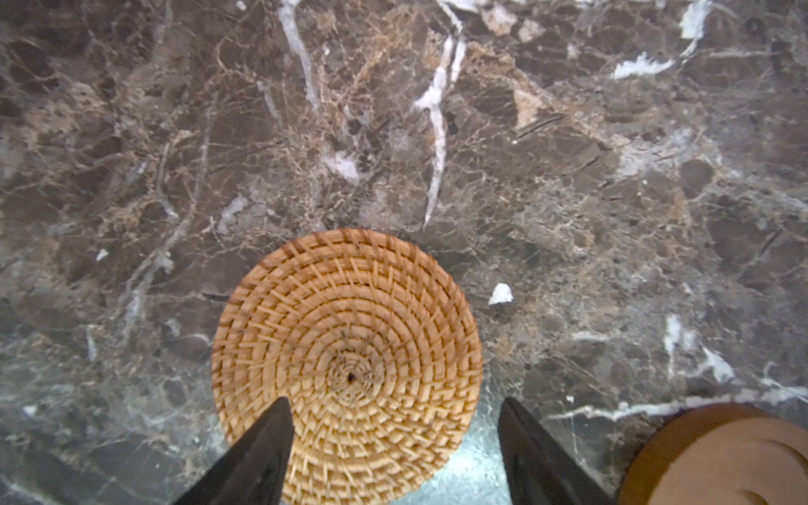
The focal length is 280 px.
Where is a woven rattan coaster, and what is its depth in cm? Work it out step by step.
Pixel: (347, 363)
Edges: (211, 366), (482, 366)
Apparent size = 482 - 211 = 271 px
Actual size ~ 10.7 cm
Depth = focal length * actual size / apparent size = 280 * 10.7 / 271 = 11.1 cm
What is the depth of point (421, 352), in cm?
11.4
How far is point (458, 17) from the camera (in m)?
0.115
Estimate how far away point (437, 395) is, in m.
0.115
